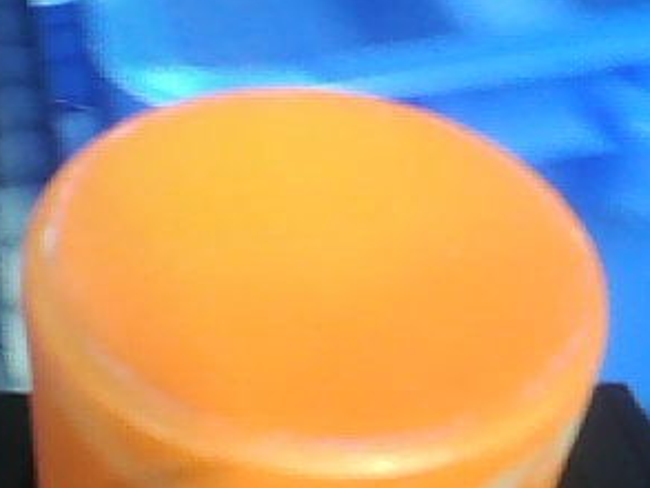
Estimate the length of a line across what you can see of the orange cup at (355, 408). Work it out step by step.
Actual span ≈ 4.1 cm
Endpoints: (34, 408), (586, 408)
Span in pixels = 586 - 34 = 552 px
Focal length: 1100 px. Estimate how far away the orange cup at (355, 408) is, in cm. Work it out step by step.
Depth = focal length · actual span / span in pixels = 1100 · 4.1 / 552 = 8.2 cm
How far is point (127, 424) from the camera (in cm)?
7.5
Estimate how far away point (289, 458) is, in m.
0.07
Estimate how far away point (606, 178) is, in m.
0.25
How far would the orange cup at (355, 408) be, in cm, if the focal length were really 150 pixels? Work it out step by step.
Depth = focal length · actual span / span in pixels = 150 · 4.1 / 552 = 1.1 cm
